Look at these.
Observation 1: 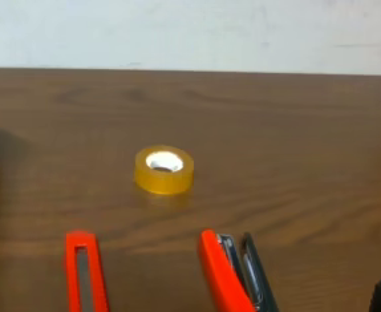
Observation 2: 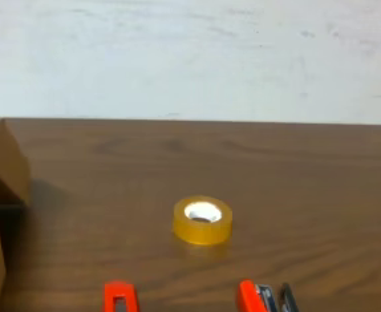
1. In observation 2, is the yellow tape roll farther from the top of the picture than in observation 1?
Yes.
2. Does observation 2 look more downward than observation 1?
No.
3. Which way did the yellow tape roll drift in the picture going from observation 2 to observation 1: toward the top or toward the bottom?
Toward the top.
